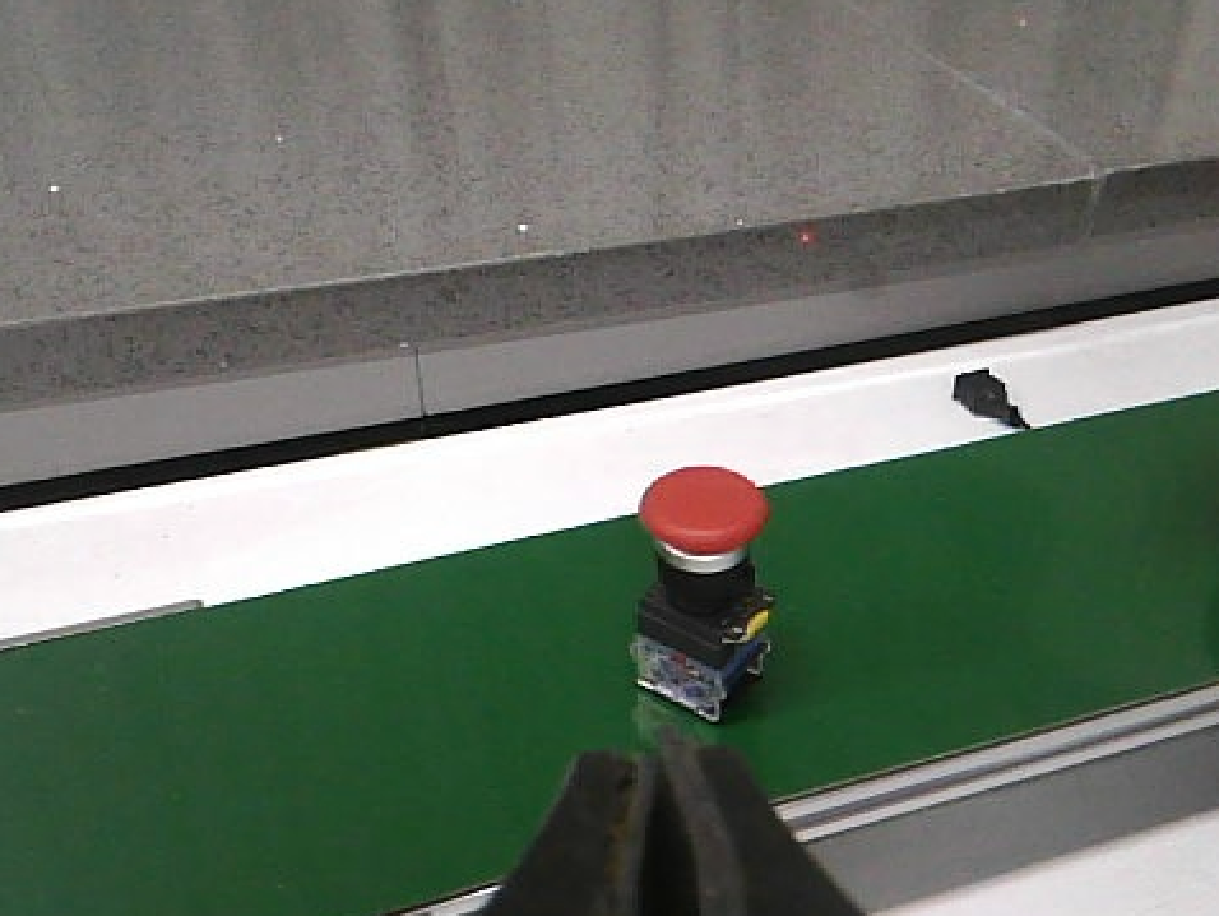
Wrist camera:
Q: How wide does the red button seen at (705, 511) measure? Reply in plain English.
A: Around 0.037m across.
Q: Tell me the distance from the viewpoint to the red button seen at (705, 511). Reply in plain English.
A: I'd estimate 0.357m.
